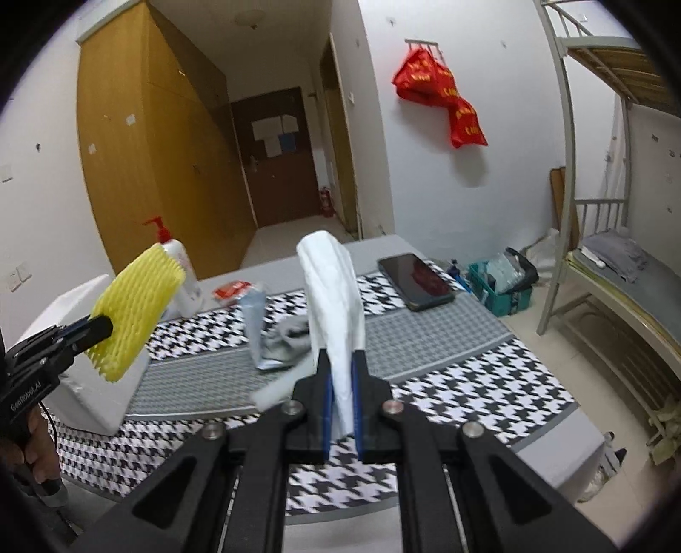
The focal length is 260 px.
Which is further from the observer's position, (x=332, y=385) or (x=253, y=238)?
(x=253, y=238)

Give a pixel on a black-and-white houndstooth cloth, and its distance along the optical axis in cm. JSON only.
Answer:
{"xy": [468, 383], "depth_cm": 23.7}

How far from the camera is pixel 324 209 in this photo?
144.80 inches

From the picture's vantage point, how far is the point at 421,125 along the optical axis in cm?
113.0

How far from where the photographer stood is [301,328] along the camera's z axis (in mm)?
312

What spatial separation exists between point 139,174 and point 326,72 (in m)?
2.10

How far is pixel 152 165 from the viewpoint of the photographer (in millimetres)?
1063

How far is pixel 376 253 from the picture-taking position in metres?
0.55

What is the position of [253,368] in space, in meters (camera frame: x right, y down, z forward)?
(-0.112, 0.100, 0.309)

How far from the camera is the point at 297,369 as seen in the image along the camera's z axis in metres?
0.28

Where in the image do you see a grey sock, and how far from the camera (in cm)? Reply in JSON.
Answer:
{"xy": [292, 336], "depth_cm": 29.8}

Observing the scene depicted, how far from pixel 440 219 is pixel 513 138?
2.677 feet

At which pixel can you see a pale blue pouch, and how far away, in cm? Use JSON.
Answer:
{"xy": [253, 315], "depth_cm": 29.5}

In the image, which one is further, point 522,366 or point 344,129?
point 344,129

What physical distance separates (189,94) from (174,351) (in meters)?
2.35

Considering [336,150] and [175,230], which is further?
[336,150]

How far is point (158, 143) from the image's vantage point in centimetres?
111.8

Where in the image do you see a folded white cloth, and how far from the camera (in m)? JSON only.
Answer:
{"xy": [334, 298], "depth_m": 0.121}

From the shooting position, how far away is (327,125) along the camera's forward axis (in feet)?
8.20

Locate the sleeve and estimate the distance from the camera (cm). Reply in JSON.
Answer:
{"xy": [136, 306], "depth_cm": 14.2}

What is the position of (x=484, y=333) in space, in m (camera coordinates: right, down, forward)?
(0.182, 0.055, 0.293)

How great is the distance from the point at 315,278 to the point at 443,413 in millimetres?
186

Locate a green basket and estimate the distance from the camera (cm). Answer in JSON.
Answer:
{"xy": [502, 281], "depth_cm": 135.5}
